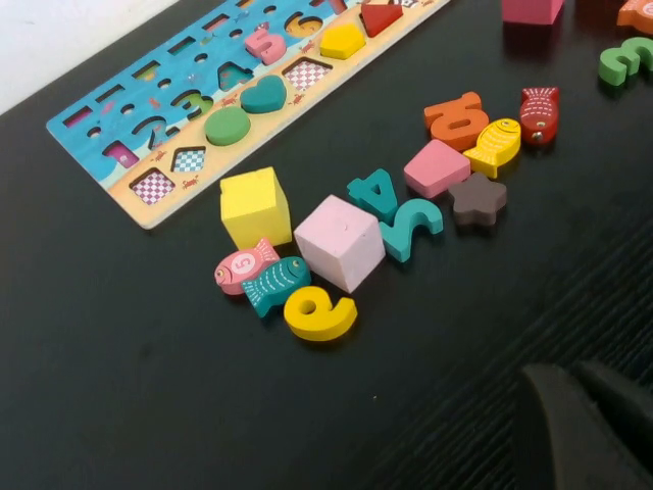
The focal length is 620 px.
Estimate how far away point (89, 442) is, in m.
0.353
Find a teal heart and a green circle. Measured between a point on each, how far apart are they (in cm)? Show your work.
Teal heart: at (266, 97), depth ~ 49.0 cm
Green circle: at (228, 125), depth ~ 48.6 cm
Gap across the image ~ 3.7 cm
Depth gap = 49.0 - 48.6 = 0.4 cm
Straight-line distance = sqrt(gap across the image**2 + depth gap**2) = sqrt(3.7**2 + 0.4**2) = 3.7 cm
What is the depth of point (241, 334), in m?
0.375
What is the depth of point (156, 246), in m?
0.438
